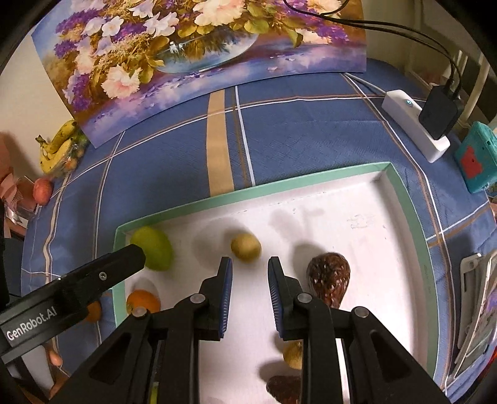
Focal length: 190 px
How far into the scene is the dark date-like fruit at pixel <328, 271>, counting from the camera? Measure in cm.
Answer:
11.9 cm
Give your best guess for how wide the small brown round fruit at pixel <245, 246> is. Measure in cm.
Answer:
2.3 cm
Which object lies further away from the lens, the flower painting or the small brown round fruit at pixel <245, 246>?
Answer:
the flower painting
